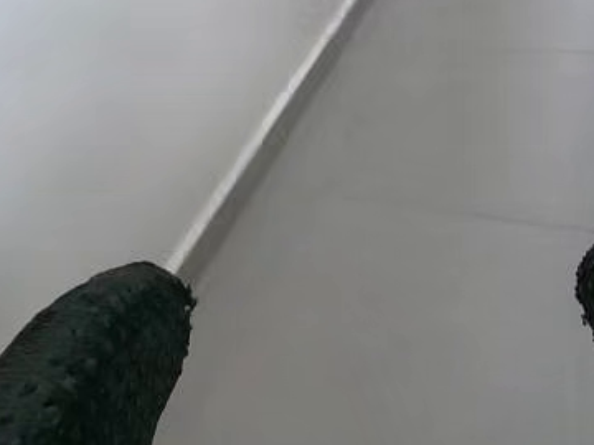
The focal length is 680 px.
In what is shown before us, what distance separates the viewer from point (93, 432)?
70mm

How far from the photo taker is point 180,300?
0.10 metres

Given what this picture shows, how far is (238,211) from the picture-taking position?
1248 millimetres

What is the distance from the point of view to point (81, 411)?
6.9 cm

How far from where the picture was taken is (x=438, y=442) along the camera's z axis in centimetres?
87.8

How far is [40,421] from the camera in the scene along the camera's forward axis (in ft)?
0.21

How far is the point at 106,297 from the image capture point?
0.281 ft
